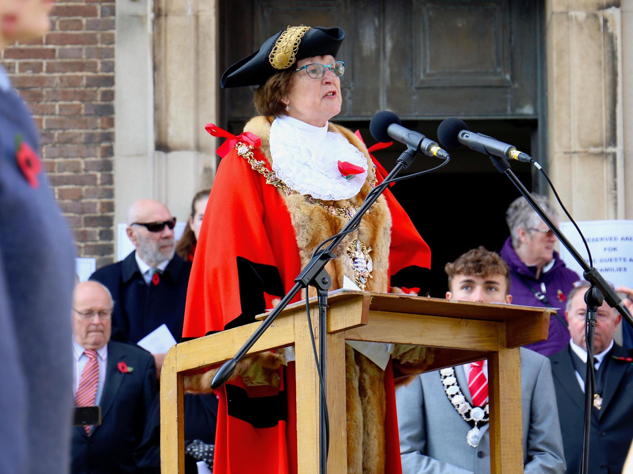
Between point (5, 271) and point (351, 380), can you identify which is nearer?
point (5, 271)

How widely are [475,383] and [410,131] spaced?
8.14 ft

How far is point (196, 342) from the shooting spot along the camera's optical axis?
6191mm

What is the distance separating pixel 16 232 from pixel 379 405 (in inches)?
181

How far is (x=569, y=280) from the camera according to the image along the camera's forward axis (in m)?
11.5

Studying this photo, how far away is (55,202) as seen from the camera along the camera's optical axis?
252 cm

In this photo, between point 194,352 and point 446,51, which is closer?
point 194,352

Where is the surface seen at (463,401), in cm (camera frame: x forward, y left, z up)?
(840, -61, -69)

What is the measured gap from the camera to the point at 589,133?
13.7 meters

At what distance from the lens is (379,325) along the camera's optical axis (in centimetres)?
577

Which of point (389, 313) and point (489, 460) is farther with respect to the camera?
point (489, 460)

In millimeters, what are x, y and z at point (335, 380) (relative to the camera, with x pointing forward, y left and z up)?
(5504, -51, -393)

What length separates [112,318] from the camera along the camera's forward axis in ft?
37.1

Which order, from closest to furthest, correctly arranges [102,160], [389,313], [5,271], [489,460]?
[5,271] → [389,313] → [489,460] → [102,160]

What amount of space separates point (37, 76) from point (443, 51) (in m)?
2.93

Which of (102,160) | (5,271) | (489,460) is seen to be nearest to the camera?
(5,271)

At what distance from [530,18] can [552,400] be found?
649cm

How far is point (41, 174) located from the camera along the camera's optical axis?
8.10 feet

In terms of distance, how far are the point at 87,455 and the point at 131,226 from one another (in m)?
2.49

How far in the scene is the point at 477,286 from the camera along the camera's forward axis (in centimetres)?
945

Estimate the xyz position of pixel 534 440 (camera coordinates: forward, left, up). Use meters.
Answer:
(8.28, -0.89, -0.84)

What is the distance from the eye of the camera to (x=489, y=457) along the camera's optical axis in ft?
27.5

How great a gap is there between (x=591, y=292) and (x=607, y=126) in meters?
7.86
